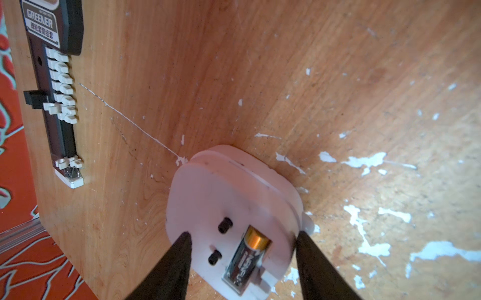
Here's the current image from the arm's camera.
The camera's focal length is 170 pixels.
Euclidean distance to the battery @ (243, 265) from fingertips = 1.7 centimeters
